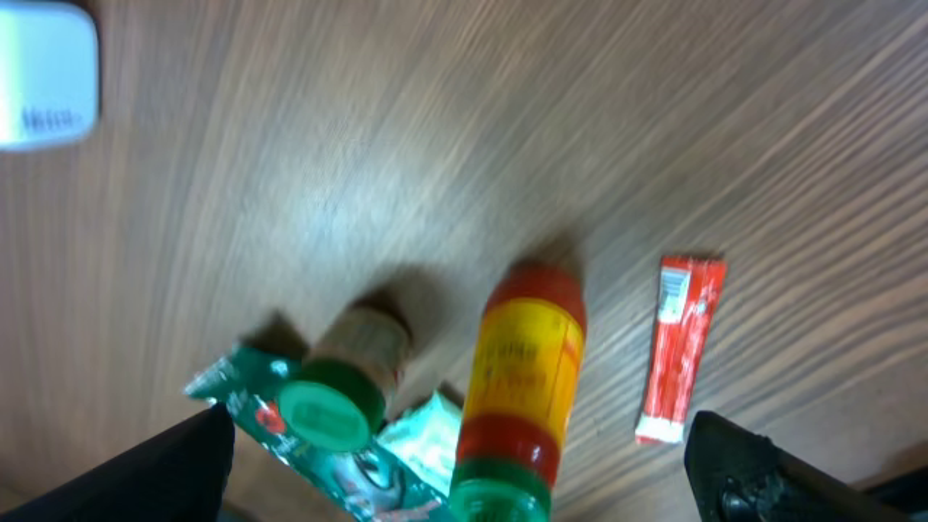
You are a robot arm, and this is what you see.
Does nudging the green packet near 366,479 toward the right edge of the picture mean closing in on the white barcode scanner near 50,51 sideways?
no

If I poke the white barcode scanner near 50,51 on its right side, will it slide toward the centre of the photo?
no

